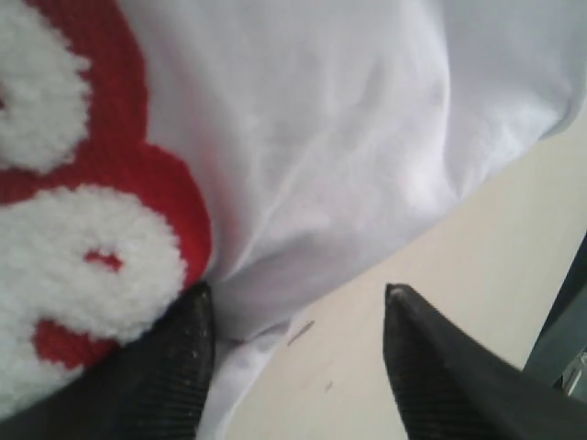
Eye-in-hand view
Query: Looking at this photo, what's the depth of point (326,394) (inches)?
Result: about 7.1in
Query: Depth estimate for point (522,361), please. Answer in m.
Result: about 0.335m
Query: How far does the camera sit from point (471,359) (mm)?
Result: about 80mm
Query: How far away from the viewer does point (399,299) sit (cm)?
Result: about 10.5cm
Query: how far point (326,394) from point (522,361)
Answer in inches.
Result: about 8.8in
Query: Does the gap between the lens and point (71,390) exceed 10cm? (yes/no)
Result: no
